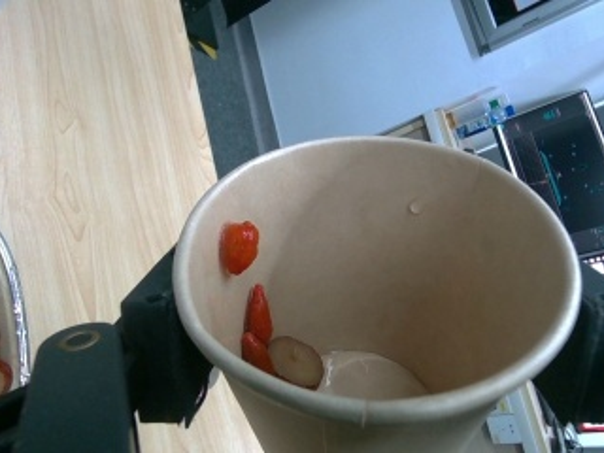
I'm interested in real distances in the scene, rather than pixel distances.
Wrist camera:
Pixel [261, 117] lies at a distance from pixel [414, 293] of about 1712 mm.
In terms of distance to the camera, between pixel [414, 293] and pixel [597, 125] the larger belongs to pixel [597, 125].
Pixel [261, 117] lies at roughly 1758 mm from the camera.
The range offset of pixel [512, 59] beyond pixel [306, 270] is 1094 mm.
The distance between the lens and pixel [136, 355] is 72 mm.
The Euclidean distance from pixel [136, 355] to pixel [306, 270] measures 64 mm.
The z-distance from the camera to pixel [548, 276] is 73 mm.
